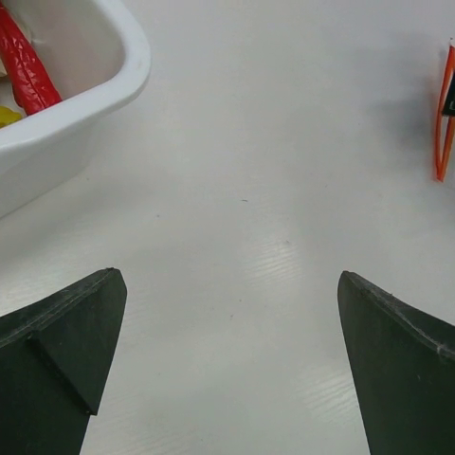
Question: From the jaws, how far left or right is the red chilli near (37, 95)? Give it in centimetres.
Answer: 15.8 centimetres left.

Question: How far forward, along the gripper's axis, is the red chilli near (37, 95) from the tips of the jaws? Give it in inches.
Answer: 7.9 inches.

